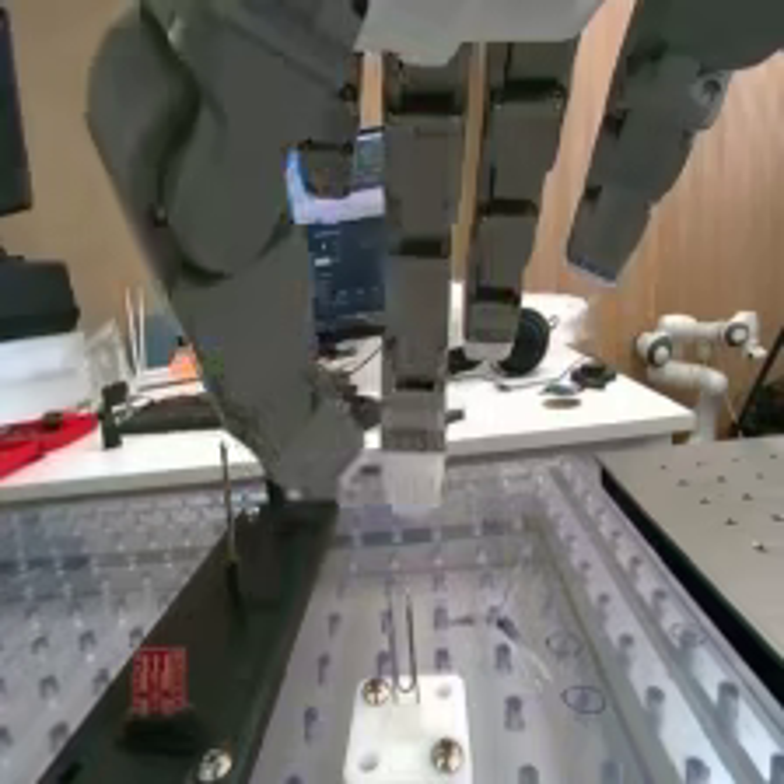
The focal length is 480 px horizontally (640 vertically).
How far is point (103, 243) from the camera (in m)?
2.831
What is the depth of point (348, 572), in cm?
26.3
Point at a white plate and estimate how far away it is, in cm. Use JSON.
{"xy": [407, 743], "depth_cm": 15.2}
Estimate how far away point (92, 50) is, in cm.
268.7
